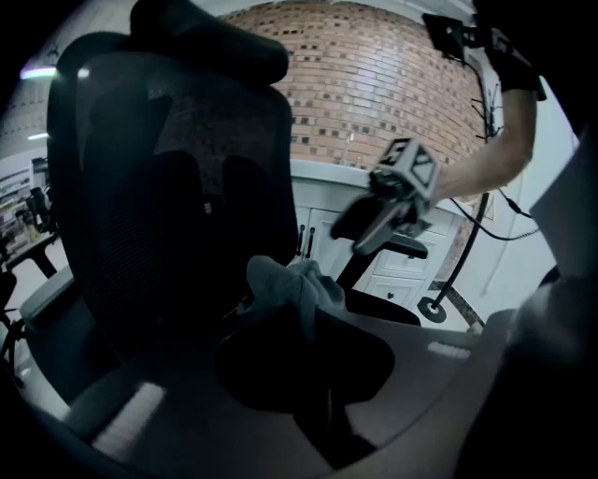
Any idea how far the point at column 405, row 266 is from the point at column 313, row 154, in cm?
About 79.9 cm.
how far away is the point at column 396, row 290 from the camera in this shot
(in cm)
That's 59.9 cm.
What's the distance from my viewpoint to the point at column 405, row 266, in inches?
The point at column 405, row 266 sits about 21.3 in away.
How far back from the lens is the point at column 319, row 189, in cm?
Its depth is about 45.8 cm.
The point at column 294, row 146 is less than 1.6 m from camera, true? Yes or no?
Yes
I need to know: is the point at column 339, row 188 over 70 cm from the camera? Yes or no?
No
